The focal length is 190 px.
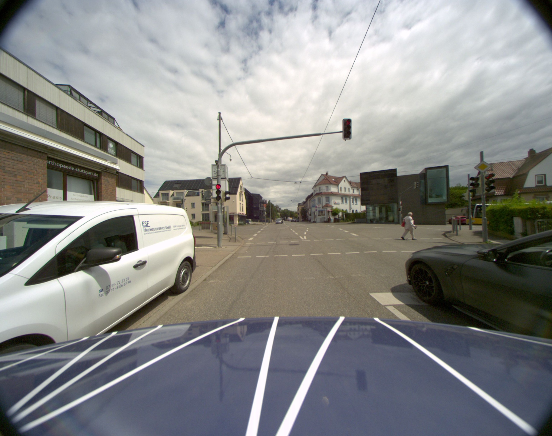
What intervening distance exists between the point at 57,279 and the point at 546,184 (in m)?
46.9

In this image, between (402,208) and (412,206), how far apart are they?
2.42 metres

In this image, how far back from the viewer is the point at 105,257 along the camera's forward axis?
2426 millimetres

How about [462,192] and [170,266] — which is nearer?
[170,266]

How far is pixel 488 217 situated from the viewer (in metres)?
11.0

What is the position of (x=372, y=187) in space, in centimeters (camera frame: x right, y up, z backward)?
(1777, 606, -3620)

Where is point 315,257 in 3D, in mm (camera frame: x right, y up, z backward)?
(1558, -1489, -7806)

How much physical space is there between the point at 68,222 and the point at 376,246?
10510 mm

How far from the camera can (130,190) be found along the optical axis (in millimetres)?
21609

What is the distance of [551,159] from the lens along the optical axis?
26.6m

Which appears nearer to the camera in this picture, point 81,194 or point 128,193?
point 81,194

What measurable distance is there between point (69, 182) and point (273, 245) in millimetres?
9132

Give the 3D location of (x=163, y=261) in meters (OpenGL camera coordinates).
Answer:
(-1.95, -0.71, -3.31)

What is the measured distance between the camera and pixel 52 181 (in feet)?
23.2

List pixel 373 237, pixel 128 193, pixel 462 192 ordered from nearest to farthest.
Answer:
pixel 373 237
pixel 128 193
pixel 462 192

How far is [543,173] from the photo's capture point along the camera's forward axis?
26.9 meters

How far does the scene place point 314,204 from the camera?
175ft

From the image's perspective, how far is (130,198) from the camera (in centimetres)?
2152

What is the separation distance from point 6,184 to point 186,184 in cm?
5031

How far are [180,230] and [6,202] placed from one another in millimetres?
5844

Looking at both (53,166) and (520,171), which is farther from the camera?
(520,171)

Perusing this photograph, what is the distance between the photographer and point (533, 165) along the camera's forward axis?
27.5 m

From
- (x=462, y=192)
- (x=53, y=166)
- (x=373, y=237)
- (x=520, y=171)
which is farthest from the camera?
(x=462, y=192)
